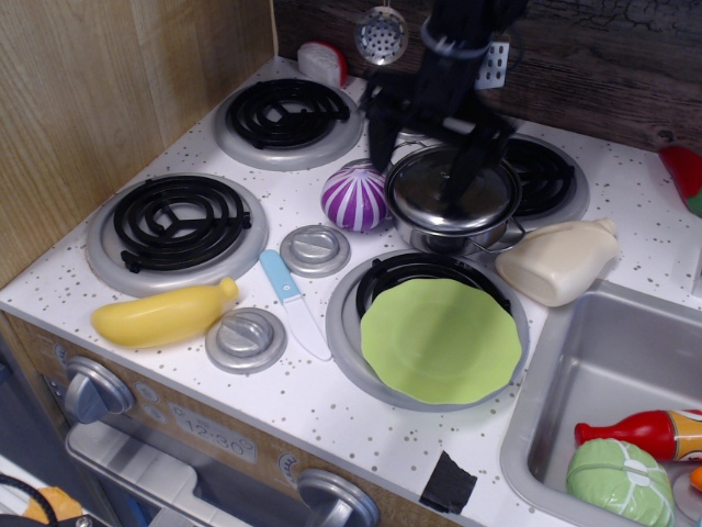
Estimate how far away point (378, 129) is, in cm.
42.8
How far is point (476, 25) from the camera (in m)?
0.35
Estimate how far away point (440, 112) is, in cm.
40.1
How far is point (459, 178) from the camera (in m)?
0.43
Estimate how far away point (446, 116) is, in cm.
40.3
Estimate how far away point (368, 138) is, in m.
0.44
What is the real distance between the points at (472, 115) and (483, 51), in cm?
4.5
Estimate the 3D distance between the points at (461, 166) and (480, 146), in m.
0.02
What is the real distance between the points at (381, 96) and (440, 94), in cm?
4.4
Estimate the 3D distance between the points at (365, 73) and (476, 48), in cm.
7.8
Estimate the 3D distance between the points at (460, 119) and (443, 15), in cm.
6.3
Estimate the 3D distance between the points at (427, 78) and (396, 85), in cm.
2.8
